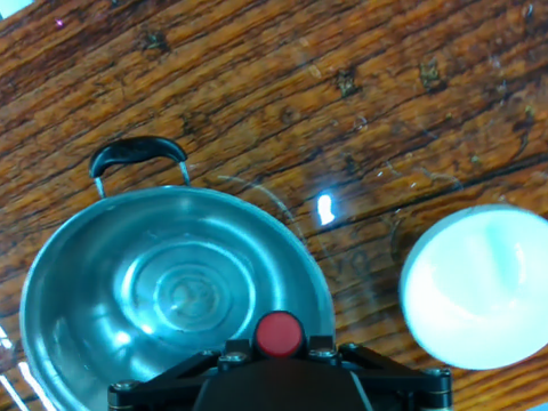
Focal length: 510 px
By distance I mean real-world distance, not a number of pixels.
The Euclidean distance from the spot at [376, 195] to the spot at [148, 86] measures 9.3 in.
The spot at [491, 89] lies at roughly 18.4 in from the camera.
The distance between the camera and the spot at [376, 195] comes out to 19.7 in.
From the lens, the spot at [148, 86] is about 18.6 in away.
